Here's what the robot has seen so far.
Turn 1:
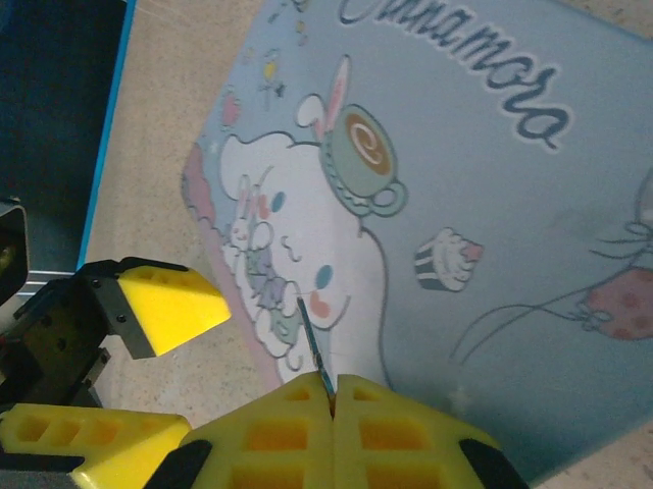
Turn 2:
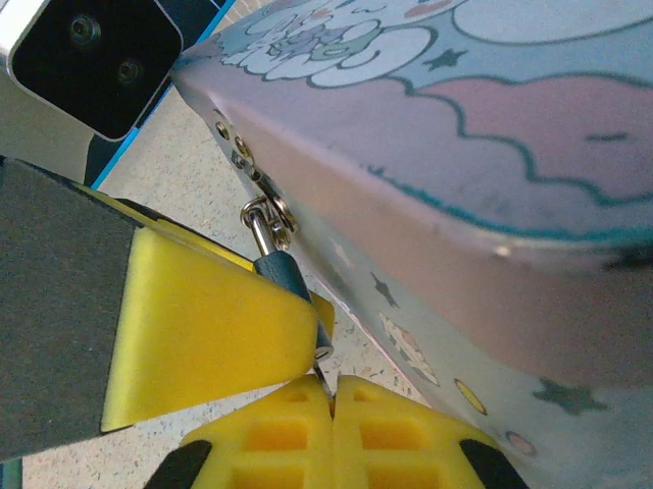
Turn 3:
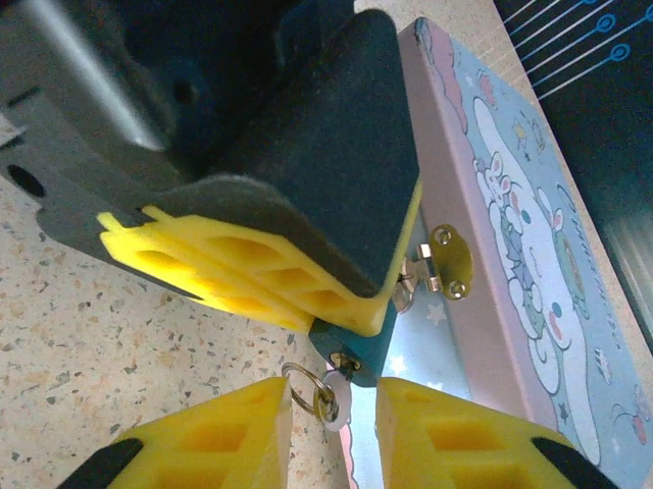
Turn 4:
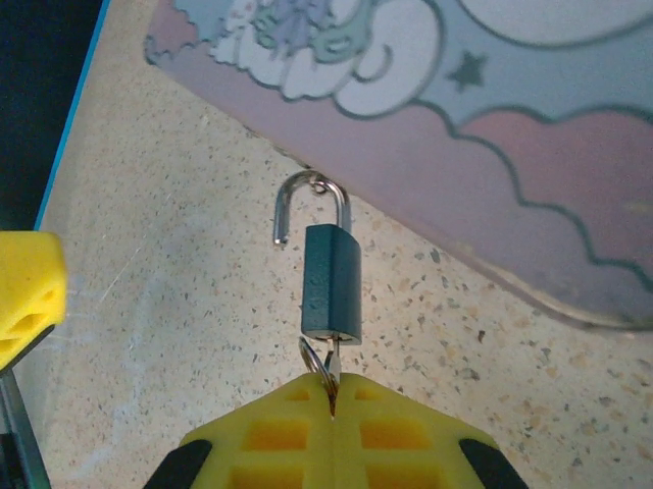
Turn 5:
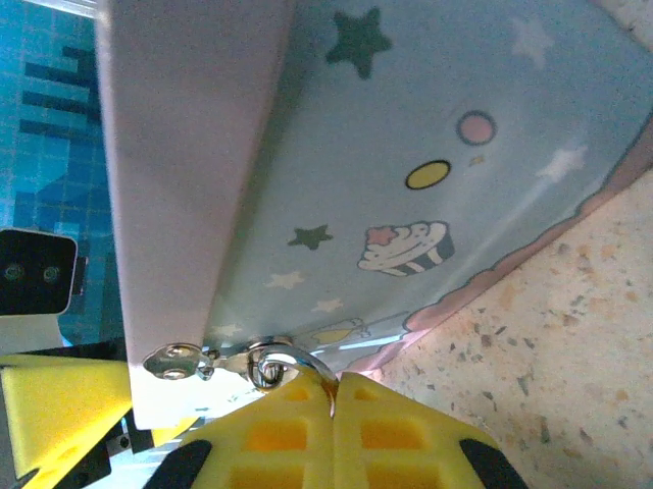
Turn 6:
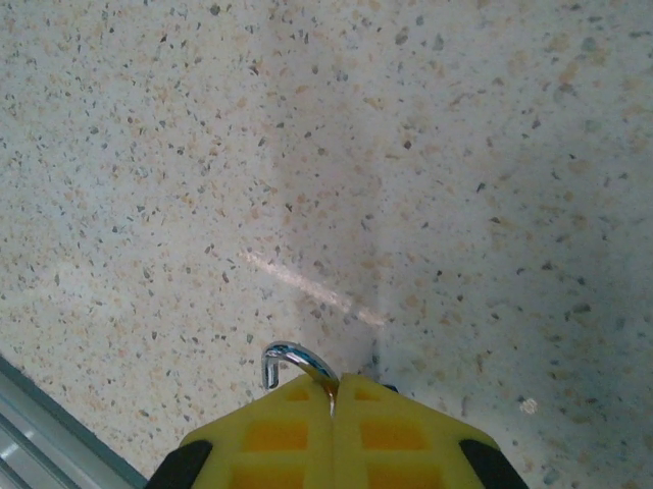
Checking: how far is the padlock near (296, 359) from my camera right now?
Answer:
0.09 m
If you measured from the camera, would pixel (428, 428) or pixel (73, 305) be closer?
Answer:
Pixel (428, 428)
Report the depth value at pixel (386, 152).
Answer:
0.11 m
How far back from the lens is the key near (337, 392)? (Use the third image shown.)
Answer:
0.10 m
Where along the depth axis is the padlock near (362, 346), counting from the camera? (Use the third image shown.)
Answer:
0.10 m
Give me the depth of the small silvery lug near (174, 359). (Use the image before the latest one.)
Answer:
0.09 m
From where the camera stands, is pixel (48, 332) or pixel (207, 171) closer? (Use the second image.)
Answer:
Pixel (48, 332)
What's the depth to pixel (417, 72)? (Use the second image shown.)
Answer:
0.06 m
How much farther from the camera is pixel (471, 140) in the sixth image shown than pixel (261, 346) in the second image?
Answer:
0.02 m
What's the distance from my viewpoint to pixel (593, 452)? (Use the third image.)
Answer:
0.13 m
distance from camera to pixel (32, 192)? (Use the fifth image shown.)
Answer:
0.60 m
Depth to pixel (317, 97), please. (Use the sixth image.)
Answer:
0.12 m
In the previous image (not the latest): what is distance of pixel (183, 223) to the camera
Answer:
0.06 m
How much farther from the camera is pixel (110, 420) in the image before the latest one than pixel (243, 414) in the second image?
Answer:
0.06 m
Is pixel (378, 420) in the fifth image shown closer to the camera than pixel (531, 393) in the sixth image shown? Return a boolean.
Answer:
True
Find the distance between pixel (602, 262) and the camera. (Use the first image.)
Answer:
0.07 m
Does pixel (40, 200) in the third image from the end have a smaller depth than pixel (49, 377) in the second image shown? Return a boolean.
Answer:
False
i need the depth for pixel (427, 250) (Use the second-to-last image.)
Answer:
0.07 m
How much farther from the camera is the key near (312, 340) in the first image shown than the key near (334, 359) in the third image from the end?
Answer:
0.03 m
